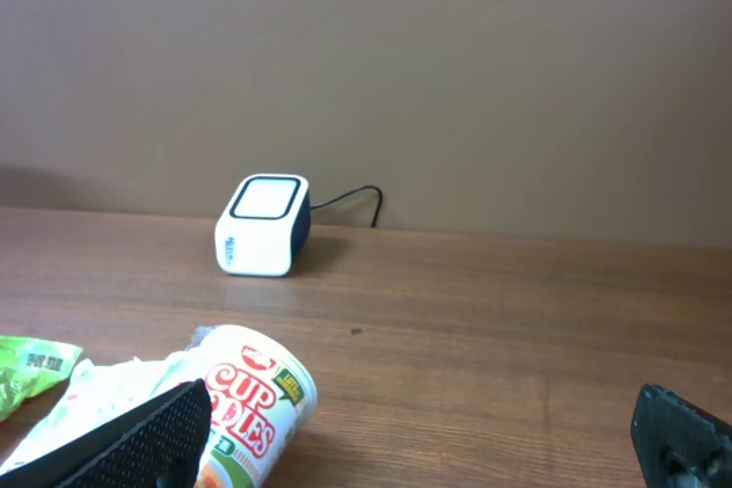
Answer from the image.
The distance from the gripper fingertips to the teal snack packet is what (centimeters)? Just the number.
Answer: 39.5
